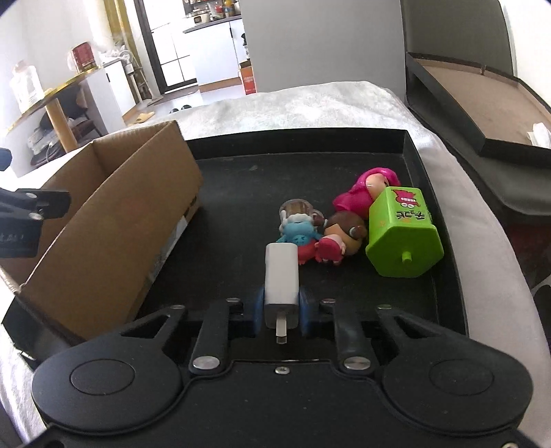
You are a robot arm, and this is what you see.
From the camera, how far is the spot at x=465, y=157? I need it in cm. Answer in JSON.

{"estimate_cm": 29.1}

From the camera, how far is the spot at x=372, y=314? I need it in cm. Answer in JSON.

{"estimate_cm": 8.4}

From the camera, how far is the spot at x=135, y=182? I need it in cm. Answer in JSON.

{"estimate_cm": 15.8}

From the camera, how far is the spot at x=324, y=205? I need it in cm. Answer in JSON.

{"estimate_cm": 23.0}

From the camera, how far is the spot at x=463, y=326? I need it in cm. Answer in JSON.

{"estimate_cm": 10.7}

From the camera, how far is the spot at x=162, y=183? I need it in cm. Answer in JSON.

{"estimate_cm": 18.3}

